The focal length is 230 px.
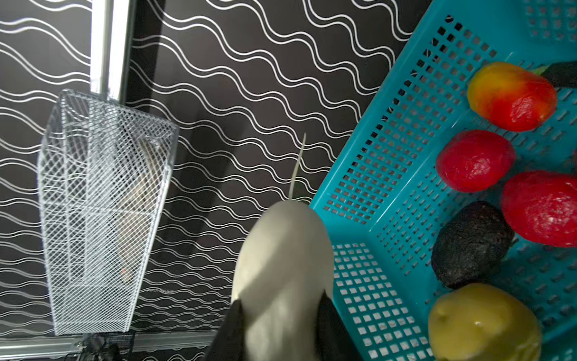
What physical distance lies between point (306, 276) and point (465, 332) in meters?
0.20

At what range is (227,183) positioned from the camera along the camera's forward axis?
0.45m

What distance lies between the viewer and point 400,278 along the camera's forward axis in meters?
0.31

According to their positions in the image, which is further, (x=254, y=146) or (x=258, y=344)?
(x=254, y=146)

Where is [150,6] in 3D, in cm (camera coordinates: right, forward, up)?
(-15.7, 25.7, 18.6)

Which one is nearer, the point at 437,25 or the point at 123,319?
the point at 437,25

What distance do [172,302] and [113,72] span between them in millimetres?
632

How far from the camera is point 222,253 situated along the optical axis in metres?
0.58

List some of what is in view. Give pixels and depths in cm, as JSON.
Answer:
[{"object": "white oblong food", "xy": [284, 258], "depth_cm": 8.8}]

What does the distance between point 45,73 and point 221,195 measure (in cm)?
29.1

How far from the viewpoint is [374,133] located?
30.1 cm

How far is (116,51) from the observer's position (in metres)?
0.25

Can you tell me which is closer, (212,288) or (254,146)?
(254,146)

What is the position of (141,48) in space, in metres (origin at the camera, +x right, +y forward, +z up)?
(-0.183, 0.280, 0.153)

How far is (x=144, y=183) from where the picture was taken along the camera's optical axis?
0.24 m

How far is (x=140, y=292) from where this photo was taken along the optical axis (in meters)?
0.61

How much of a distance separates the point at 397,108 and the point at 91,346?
826 millimetres

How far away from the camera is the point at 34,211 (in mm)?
396
